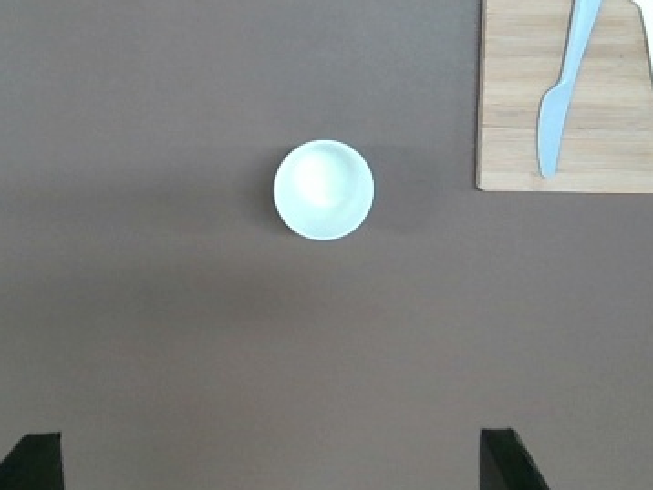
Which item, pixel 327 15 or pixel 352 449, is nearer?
pixel 327 15

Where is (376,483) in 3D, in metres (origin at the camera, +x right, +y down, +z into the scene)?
(0.046, 0.220, 0.673)

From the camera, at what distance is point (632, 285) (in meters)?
0.632

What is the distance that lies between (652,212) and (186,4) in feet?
1.447

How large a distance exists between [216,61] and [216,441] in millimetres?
346

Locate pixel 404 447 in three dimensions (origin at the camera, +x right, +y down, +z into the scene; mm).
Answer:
(71, 185, 666)

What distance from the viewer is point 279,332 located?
2.111 ft

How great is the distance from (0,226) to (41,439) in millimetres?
532

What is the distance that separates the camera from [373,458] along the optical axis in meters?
0.668

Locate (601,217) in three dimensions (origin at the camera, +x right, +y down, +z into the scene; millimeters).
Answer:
(240, -25, 619)

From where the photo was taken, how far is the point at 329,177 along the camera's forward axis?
0.581 meters

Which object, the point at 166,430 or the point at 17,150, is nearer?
the point at 17,150

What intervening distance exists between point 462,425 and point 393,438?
0.211ft

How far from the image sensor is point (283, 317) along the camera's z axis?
64.1cm

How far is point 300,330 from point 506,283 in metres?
0.188

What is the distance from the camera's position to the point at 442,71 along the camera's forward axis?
0.595 metres

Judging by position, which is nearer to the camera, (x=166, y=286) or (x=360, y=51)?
(x=360, y=51)

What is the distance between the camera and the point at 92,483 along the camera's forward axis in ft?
2.213

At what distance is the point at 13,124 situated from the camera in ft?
1.986

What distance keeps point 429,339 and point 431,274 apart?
0.060 metres

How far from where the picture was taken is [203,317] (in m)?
0.641
